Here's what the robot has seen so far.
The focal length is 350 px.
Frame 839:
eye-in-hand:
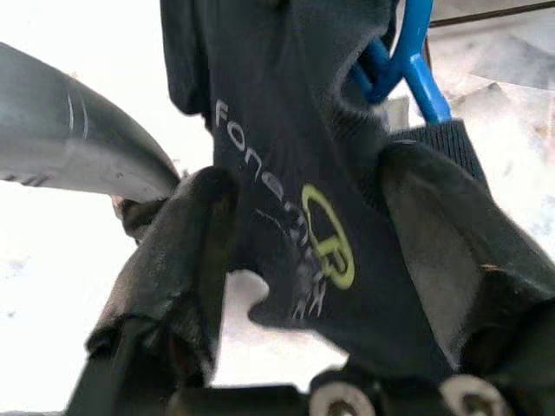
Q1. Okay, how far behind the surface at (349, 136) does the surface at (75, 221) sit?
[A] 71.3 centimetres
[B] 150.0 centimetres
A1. A

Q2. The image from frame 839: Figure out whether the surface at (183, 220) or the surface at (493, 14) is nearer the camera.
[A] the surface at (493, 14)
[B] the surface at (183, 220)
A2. B

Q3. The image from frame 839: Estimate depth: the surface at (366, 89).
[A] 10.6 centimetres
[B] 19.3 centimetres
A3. A

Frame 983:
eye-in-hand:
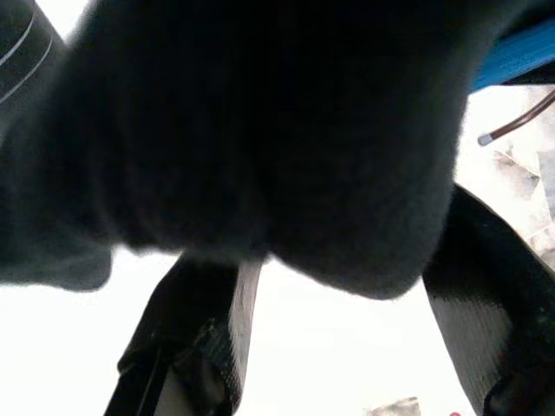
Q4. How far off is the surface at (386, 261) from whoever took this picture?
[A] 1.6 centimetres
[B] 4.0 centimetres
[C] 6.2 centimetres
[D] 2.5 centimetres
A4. C

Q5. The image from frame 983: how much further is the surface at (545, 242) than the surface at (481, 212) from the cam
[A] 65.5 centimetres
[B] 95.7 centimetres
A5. B

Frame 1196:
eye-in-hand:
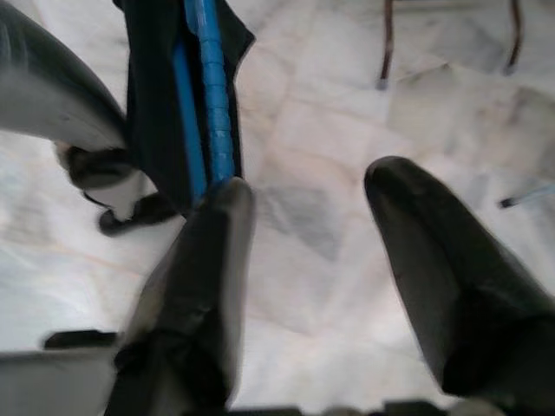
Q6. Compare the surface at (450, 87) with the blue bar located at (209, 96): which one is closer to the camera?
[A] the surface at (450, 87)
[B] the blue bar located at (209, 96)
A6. B

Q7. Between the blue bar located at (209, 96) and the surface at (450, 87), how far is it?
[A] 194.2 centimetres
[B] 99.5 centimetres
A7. B

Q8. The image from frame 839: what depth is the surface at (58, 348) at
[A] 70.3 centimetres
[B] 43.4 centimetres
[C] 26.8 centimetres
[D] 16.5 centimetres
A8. A

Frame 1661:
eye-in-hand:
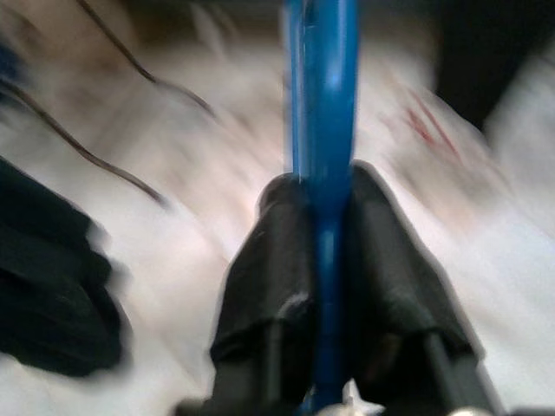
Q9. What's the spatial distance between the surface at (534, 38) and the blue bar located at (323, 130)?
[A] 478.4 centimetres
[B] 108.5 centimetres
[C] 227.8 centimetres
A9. B

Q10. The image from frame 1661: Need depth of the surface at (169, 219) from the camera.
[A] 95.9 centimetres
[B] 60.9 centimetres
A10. A

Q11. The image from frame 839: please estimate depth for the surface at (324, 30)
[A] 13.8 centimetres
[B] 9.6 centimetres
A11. B

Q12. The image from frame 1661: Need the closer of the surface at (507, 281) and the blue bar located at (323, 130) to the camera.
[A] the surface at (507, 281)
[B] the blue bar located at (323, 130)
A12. B

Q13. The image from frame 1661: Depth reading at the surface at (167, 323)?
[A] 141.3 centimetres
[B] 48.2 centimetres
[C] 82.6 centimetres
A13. C

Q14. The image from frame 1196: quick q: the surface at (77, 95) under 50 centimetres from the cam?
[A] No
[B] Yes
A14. B

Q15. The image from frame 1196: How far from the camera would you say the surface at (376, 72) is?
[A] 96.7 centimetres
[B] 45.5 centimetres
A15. A

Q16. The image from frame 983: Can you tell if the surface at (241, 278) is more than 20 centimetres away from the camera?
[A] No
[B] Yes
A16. A

